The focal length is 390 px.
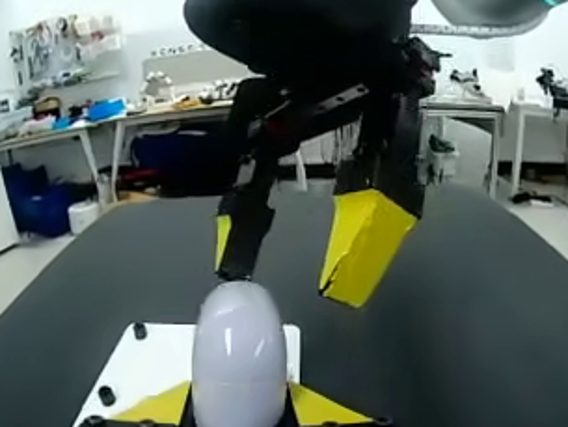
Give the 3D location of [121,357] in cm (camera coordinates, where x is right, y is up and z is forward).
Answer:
(-13.7, -12.2, 29.9)

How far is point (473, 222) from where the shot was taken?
20.98 inches

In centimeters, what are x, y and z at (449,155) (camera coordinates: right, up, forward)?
(122.9, 43.4, 271.3)

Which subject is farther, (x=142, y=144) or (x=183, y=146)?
(x=142, y=144)

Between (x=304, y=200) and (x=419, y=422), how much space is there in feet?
1.460

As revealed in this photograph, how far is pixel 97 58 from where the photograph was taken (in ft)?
9.436

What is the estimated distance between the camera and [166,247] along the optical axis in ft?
1.674

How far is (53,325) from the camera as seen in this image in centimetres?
35.0

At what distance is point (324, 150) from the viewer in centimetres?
316.2

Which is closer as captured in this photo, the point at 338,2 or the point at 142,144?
the point at 338,2

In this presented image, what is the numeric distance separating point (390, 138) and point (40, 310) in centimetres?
41.6

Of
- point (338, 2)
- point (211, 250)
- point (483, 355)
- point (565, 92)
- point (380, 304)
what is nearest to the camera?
point (338, 2)

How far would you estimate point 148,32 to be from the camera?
2.821 meters

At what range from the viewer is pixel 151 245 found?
51.8 cm

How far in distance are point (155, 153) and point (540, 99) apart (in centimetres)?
292.0

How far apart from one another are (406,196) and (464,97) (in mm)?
2461

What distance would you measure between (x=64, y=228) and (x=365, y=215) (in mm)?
2845

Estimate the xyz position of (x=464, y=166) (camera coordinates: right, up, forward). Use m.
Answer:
(1.485, 0.393, 2.976)

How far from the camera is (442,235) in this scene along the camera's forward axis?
500 mm

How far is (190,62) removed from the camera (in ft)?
9.505

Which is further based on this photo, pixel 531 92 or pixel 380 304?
pixel 531 92

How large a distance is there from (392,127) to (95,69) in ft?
11.203

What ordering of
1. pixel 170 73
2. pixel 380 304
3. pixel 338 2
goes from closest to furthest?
pixel 338 2, pixel 380 304, pixel 170 73
